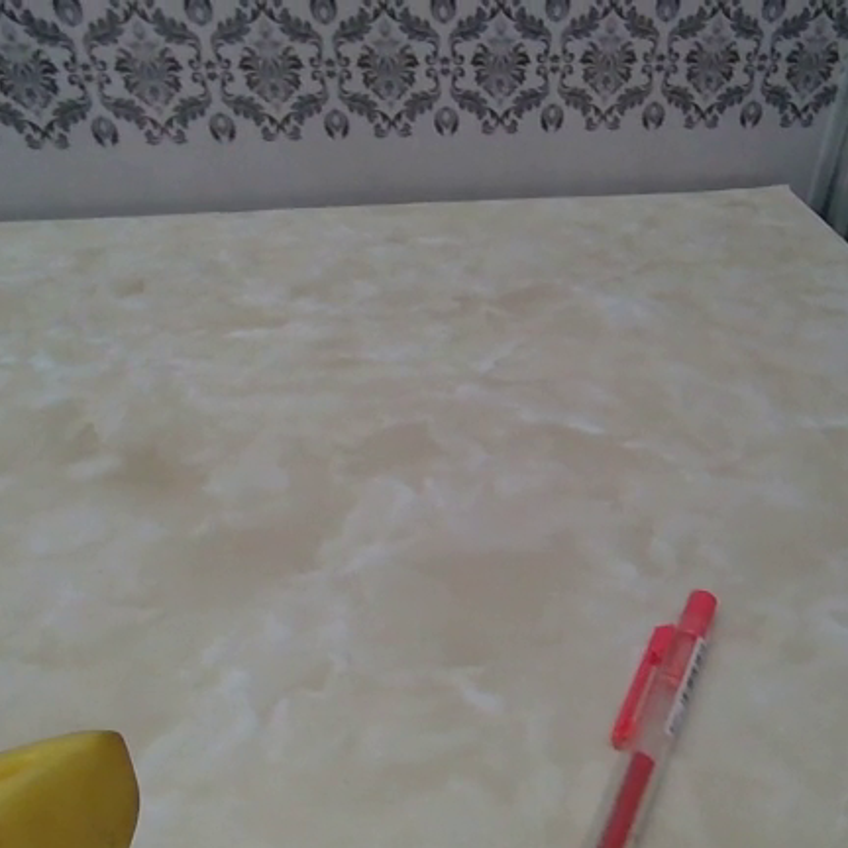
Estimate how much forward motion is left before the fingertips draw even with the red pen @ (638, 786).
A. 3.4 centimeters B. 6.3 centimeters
B
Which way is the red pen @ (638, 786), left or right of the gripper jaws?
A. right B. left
A
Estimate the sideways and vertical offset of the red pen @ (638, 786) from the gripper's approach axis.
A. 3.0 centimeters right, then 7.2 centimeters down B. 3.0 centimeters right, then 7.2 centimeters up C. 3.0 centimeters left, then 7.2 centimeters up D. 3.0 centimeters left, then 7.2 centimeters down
A
